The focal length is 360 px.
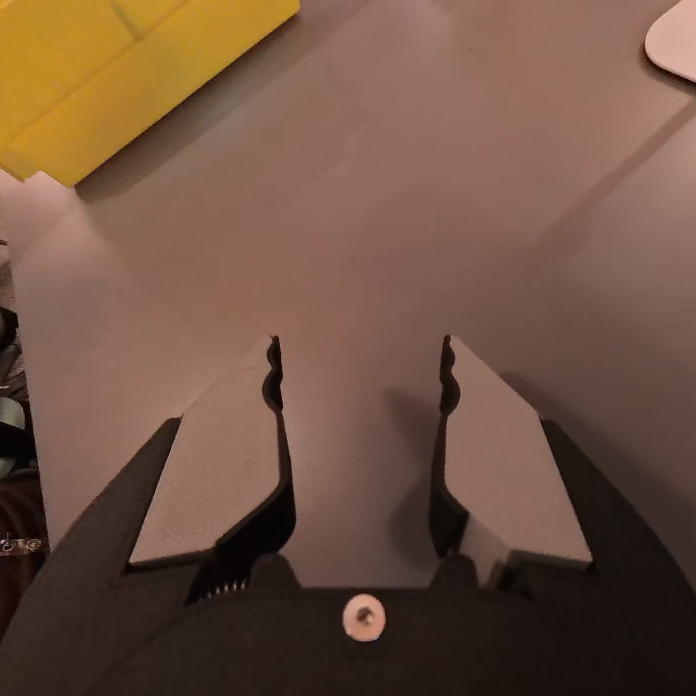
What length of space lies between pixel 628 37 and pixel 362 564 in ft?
1.113

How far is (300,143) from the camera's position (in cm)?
28.2

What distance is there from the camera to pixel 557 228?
0.192 meters

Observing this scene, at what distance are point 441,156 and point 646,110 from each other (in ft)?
0.367

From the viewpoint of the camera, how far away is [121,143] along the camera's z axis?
1.128ft

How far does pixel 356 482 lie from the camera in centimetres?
17.4

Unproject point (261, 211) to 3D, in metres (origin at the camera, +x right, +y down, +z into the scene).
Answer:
(-0.061, -0.096, 0.267)

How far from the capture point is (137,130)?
1.123ft

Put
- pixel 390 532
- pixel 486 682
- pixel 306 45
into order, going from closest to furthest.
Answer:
pixel 486 682 < pixel 390 532 < pixel 306 45

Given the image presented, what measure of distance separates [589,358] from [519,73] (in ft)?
0.652

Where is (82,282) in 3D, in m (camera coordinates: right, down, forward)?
(-0.208, -0.050, 0.297)

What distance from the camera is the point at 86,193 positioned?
13.49 inches

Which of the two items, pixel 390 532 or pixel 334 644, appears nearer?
pixel 334 644

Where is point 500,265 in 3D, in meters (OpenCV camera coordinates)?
(0.083, -0.043, 0.194)

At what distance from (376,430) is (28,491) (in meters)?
0.379

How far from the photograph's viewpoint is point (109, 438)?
230 millimetres

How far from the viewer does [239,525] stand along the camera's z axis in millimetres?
64

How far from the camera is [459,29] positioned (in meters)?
0.275

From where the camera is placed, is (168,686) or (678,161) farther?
(678,161)

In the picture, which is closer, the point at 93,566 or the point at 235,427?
the point at 93,566

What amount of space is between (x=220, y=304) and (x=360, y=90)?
0.193 meters

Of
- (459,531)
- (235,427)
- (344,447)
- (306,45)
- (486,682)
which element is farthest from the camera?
(306,45)
